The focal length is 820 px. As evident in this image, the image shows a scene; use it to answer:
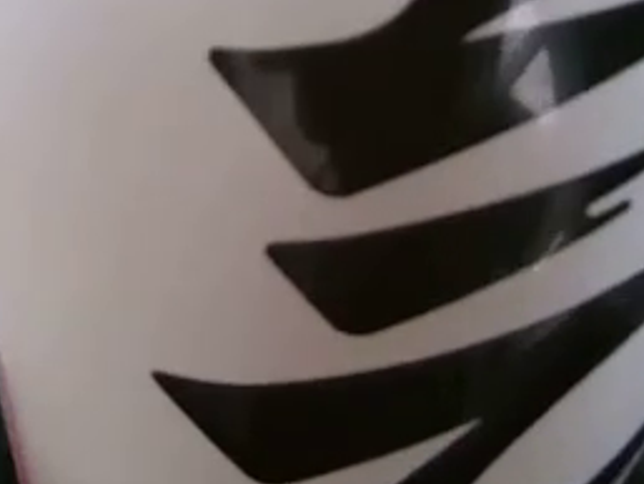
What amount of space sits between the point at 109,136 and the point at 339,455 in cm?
2.9

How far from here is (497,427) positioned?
0.06 m

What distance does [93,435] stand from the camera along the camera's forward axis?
0.06m

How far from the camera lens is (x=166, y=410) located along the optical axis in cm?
6.0

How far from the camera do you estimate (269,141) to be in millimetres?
52

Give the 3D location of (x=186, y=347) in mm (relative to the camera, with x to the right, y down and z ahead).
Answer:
(-10, 7, 57)

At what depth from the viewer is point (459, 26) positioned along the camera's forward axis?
51 mm

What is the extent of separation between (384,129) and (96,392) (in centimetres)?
2.9

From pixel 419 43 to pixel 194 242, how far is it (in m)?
0.02

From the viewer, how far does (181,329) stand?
0.06m

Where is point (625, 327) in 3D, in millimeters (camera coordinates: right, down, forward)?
(22, 6, 63)

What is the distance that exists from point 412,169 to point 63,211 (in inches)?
0.91

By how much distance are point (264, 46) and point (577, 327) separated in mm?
30

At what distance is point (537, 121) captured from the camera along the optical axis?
0.176 ft

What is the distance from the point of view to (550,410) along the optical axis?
0.212 ft

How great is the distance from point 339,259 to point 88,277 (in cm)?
1.7

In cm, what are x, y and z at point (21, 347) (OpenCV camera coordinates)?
(-2.4, 0.8, 6.3)

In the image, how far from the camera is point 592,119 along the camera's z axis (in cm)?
5.5
